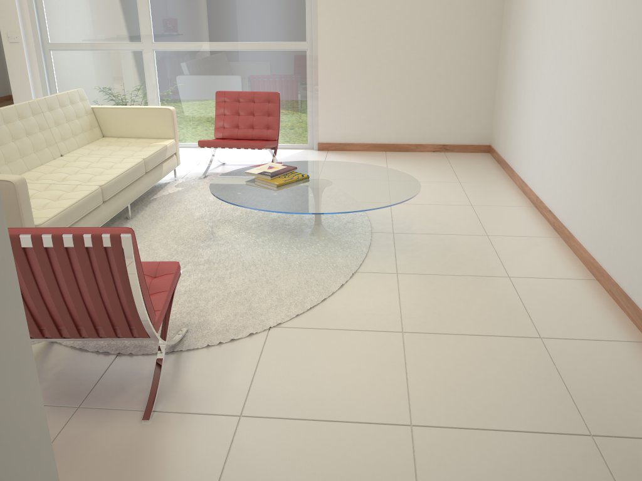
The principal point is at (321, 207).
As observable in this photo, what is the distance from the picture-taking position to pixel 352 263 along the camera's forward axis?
145 inches

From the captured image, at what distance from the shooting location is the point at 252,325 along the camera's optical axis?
2.95 metres

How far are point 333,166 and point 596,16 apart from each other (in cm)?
211

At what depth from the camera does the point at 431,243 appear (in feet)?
13.2

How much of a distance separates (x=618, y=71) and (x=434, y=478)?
2.54 metres

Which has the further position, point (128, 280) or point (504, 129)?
point (504, 129)

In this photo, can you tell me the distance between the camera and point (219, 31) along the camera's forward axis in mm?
6511

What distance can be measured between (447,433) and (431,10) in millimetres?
5088

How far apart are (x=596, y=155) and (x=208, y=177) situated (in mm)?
3593

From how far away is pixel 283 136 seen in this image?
6.85 m

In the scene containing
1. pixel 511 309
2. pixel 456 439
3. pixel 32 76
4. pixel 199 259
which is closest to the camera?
pixel 456 439

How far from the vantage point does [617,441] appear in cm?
214

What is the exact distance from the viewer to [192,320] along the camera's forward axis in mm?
3005

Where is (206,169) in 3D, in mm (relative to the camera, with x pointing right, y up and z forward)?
(-1188, 398, 5760)

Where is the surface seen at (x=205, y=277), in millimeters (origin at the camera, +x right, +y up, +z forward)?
(-729, -441, 3496)

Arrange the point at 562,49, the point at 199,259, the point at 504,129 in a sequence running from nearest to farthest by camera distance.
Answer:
the point at 199,259, the point at 562,49, the point at 504,129

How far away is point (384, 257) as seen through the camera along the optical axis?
12.4ft

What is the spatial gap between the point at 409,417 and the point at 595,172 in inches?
84.8

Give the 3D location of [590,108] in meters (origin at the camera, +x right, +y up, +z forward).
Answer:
(1.76, 0.65, 3.62)

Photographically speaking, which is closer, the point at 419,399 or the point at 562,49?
the point at 419,399

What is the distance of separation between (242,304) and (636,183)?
226 cm

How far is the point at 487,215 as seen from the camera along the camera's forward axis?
4.57 m

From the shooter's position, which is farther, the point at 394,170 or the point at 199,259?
the point at 394,170
